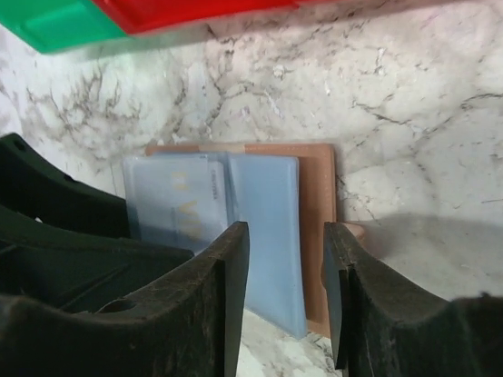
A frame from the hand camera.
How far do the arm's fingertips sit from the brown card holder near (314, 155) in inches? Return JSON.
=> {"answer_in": 2.4}
